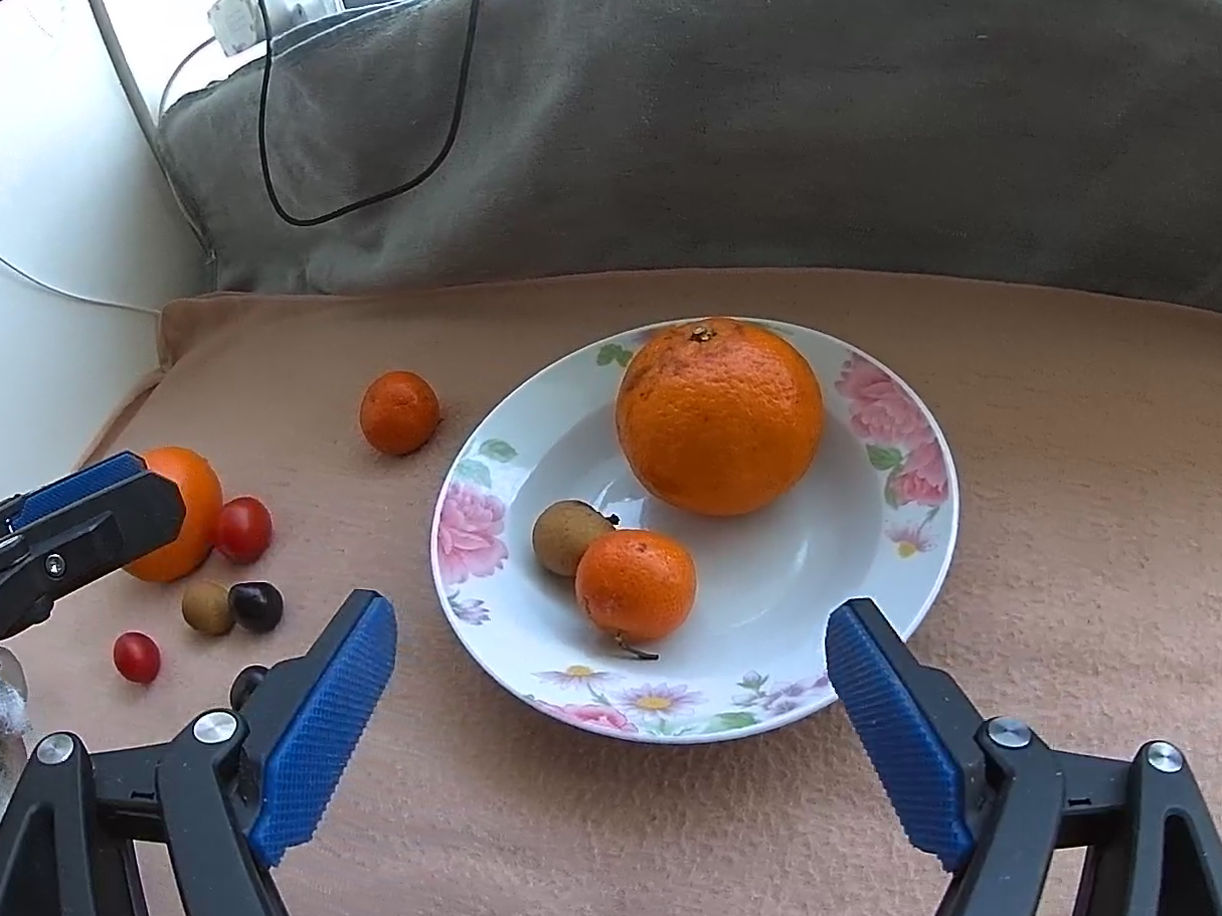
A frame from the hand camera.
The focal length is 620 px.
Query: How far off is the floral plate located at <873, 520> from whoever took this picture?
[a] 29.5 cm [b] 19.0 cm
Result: [b] 19.0 cm
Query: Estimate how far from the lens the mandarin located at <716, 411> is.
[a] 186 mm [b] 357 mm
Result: [a] 186 mm
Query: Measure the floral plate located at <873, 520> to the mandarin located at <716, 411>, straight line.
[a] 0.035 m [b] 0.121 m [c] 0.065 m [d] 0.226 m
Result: [c] 0.065 m
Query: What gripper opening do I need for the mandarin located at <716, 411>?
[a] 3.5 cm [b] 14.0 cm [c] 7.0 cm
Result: [c] 7.0 cm
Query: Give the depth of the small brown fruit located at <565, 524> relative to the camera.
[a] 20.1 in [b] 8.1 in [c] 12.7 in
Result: [b] 8.1 in
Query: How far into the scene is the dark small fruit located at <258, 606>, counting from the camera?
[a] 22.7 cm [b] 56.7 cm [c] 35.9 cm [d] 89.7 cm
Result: [a] 22.7 cm
